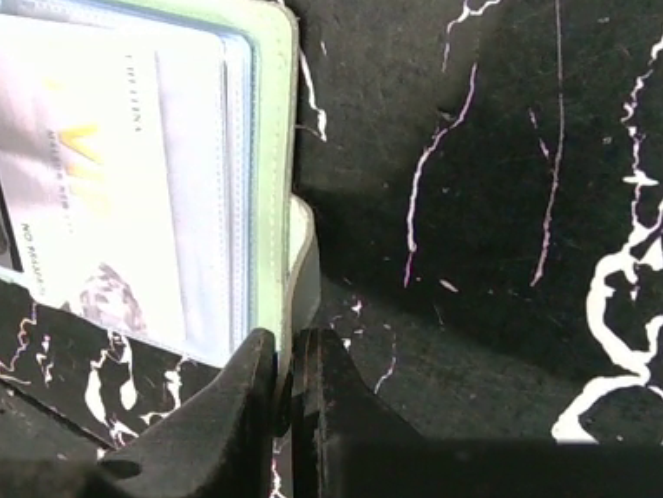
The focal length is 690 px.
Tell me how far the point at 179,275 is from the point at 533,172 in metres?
0.09

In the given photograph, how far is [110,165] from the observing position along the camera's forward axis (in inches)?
6.56

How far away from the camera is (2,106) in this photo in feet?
0.56

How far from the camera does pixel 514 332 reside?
15.2 centimetres

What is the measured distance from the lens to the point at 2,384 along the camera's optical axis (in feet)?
0.90

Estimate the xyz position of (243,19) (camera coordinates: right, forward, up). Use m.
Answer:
(-0.018, 0.142, 0.047)

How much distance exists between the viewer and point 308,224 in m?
0.16

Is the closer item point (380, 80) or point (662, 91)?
point (662, 91)

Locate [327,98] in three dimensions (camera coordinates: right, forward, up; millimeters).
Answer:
(-1, 146, 32)

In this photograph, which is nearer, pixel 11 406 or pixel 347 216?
pixel 347 216

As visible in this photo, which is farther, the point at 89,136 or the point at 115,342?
the point at 115,342

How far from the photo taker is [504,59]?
0.13 m

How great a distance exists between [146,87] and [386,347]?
3.31 inches

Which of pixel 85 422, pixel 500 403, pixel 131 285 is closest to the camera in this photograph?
pixel 500 403

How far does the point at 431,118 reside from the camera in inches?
5.42

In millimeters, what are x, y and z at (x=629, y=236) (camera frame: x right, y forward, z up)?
(57, 131, 2)

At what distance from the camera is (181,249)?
172 millimetres

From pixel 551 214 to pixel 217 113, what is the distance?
0.07 meters

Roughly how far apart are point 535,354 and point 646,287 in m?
0.03

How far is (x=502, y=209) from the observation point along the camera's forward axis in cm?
14.0

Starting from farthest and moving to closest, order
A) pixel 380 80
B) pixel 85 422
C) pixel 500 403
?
pixel 85 422 → pixel 500 403 → pixel 380 80

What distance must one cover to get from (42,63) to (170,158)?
1.47 inches

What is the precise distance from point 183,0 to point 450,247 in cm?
7.8
